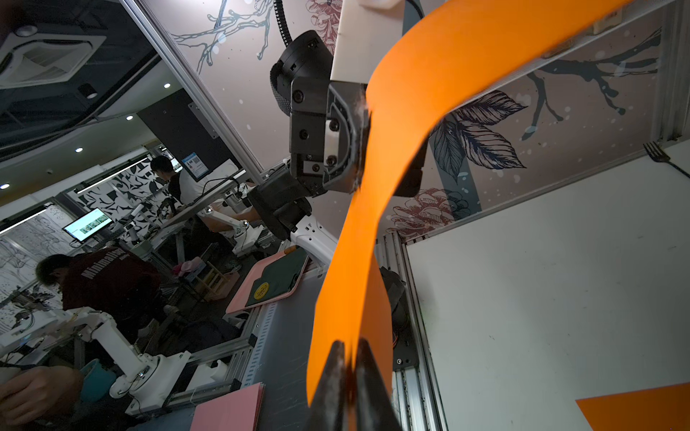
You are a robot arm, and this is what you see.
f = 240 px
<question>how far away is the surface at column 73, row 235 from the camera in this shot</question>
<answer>Somewhere near 255.1 cm.</answer>
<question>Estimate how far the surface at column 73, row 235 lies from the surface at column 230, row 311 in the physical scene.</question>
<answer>Estimated: 290.7 cm.</answer>
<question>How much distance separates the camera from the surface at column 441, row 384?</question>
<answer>It's 44.1 cm away.</answer>
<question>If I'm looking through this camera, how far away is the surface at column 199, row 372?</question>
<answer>It's roughly 76.8 cm from the lens.</answer>
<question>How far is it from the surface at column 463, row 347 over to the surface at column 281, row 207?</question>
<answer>43.3 cm</answer>
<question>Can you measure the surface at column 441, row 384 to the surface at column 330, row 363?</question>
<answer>They're about 46.9 cm apart.</answer>
